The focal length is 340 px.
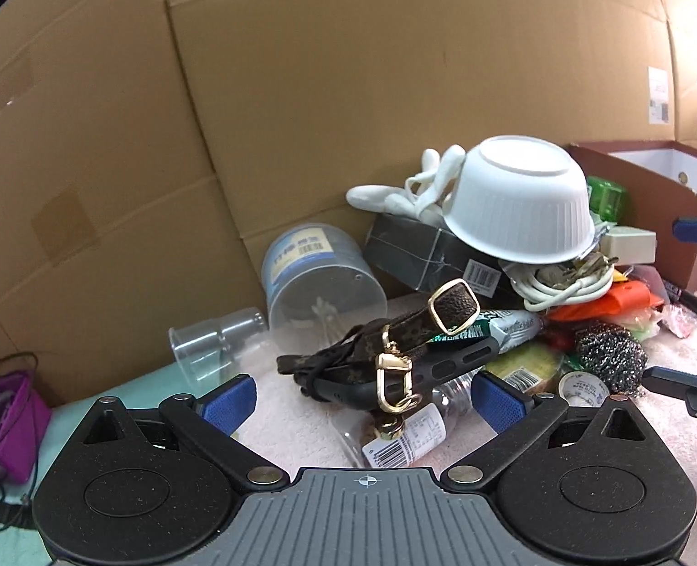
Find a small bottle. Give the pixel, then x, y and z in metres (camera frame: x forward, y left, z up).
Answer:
(410, 434), at (0.161, -0.032, -0.078)

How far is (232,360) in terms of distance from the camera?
0.273m

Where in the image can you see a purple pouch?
(9, 418)

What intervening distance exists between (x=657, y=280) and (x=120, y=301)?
1.533 ft

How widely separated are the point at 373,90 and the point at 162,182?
191mm

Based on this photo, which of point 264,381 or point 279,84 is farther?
point 264,381

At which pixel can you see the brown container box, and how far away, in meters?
[647,199], 0.217 meters

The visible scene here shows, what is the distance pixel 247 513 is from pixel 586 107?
1.468 ft

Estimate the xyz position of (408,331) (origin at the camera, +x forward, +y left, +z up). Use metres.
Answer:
(0.119, -0.021, -0.017)

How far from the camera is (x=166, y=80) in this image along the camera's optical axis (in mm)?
208

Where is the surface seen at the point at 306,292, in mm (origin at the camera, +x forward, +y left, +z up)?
(234, 29, -6)

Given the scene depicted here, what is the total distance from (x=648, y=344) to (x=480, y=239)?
171 mm

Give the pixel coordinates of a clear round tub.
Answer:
(315, 277)

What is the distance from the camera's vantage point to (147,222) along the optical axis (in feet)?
0.851

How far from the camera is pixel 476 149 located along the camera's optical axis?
209mm

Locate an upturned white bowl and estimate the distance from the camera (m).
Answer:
(520, 204), 0.179 m

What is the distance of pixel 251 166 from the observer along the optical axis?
260 mm

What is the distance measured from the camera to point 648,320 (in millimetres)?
176

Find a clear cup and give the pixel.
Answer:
[214, 345]

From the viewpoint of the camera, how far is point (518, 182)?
176mm

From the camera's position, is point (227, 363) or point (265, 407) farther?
point (227, 363)

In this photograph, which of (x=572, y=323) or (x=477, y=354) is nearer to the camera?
(x=477, y=354)

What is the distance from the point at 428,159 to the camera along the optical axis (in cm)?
27.0
